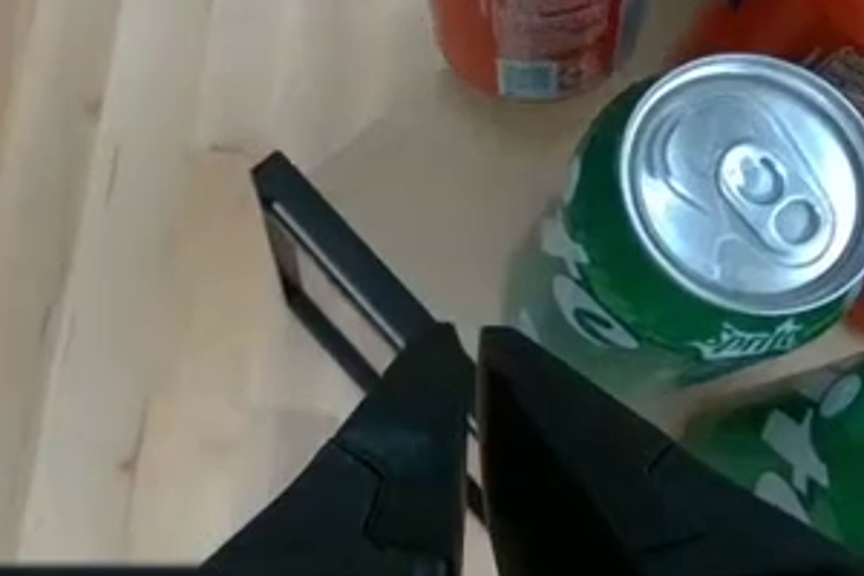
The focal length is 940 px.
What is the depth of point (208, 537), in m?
0.413
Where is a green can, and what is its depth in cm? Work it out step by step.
Position in the image: (698, 254)
Edges: (579, 149), (839, 314)
Span in the image = sqrt((839 - 579)**2 + (314 - 149)**2) = 308 px
True span ~ 6.0 cm
Distance = focal length * true span / span in the image = 940 * 6.0 / 308 = 18.3 cm
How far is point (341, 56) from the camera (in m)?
0.484
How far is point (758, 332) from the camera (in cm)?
18.3
